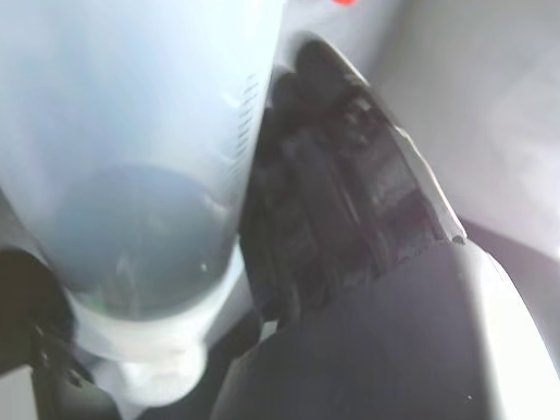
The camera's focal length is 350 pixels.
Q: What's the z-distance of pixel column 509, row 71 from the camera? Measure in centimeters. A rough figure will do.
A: 30
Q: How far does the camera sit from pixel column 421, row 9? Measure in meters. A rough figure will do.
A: 0.30
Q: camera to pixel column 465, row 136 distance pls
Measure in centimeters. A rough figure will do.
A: 36
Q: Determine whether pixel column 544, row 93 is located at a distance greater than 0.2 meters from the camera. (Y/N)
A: Y
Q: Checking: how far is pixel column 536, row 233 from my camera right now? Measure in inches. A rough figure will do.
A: 15
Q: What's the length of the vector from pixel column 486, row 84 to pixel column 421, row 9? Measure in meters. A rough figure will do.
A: 0.09
